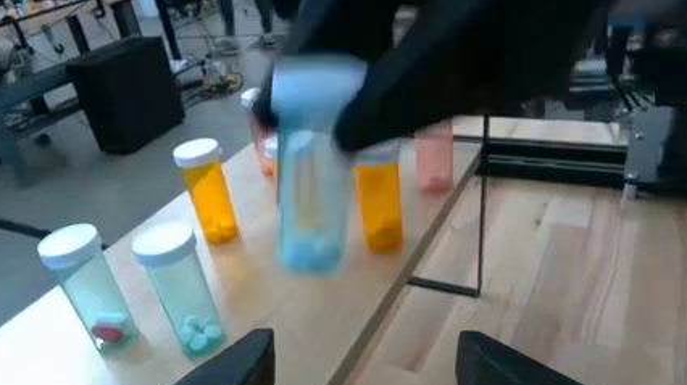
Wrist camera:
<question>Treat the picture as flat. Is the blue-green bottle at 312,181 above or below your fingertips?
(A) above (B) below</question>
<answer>A</answer>
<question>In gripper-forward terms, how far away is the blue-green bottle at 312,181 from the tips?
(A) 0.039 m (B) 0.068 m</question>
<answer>A</answer>
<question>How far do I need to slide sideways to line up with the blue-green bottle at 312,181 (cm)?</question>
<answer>left by 1.4 cm</answer>
